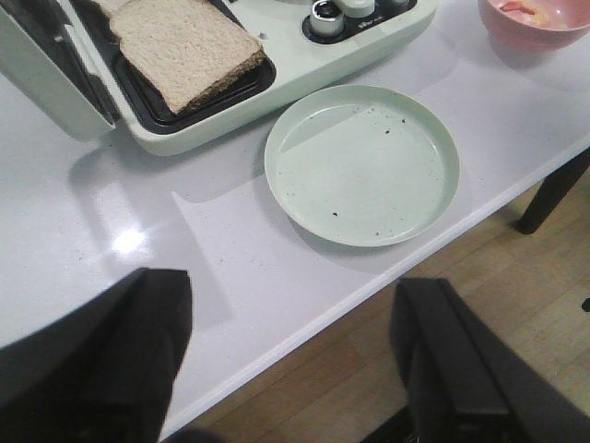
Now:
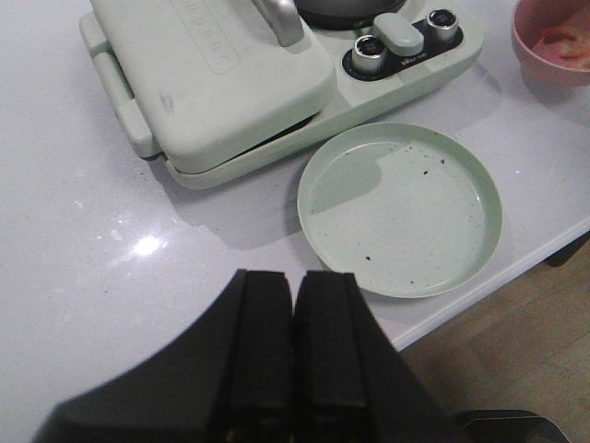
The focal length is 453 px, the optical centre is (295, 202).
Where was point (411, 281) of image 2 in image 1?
[376, 233]
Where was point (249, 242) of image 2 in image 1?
[219, 205]
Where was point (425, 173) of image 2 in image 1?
[387, 132]
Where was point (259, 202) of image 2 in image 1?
[228, 167]
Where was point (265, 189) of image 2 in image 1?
[233, 155]
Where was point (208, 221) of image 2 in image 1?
[179, 188]
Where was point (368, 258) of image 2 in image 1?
[335, 214]
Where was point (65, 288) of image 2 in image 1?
[39, 258]
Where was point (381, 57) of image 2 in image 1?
[337, 20]
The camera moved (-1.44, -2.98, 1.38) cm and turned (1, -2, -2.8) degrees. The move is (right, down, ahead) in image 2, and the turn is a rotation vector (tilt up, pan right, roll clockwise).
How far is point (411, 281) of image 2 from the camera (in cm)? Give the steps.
In image 1: (376, 233)
Lens distortion: small
With the camera's turn undone = (376, 233) rotated by (-1, 2, 2.8) degrees = (391, 246)
Parallax in y = 246 − 281 = -35 px
Pixels from centre = 246 − 202 = 44 px
Depth = (focal length × move down − pixels from centre × move ahead) / parallax = (453 × (-2.98) − 44 × 1.38) / (-35) = (-1349.94 − 60.72) / (-35) = -1410.66 / (-35) = 40.3 cm
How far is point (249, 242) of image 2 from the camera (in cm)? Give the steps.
In image 1: (219, 205)
Lens distortion: small
With the camera's turn undone = (219, 205) rotated by (-1, 2, 2.8) degrees = (235, 210)
Parallax in y = 210 − 242 = -32 px
Pixels from centre = 210 − 202 = 8 px
Depth = (focal length × move down − pixels from centre × move ahead) / parallax = (453 × (-2.98) − 8 × 1.38) / (-32) = (-1349.94 − 11.04) / (-32) = -1360.98 / (-32) = 42.5 cm
